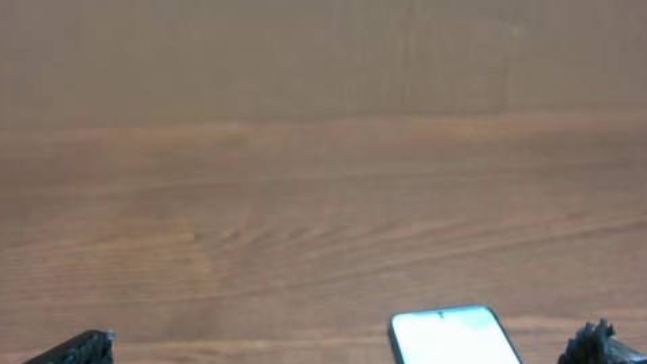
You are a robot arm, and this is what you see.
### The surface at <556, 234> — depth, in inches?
15.5 inches.

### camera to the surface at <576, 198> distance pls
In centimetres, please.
The surface at <576, 198> sits about 44.4 centimetres away.

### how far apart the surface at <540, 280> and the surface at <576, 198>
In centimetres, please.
They're about 14.4 centimetres apart.

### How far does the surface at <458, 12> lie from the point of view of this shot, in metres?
Looks like 0.575 metres.

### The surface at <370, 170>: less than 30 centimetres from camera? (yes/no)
No.

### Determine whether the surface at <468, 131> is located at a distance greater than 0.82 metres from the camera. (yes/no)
No.

